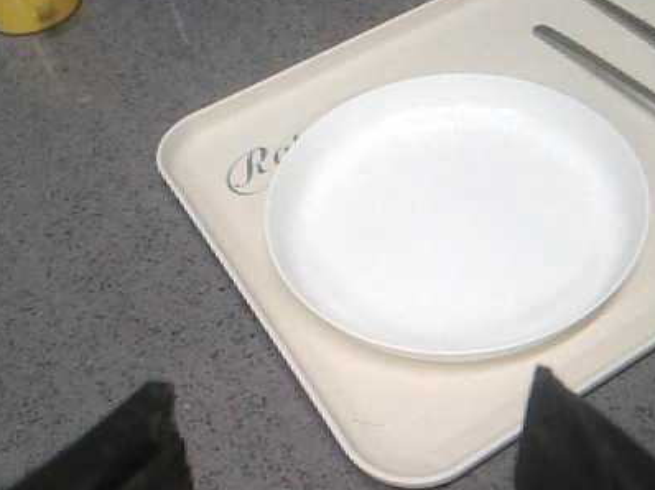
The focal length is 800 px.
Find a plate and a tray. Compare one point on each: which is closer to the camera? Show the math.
Plate: at (459, 214), depth ≈ 40.7 cm
Tray: at (412, 420), depth ≈ 34.0 cm
Compare the depths: 34.0 < 40.7
Answer: tray
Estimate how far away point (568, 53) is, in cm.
48.2
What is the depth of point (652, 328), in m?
0.355
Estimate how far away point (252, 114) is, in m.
0.479
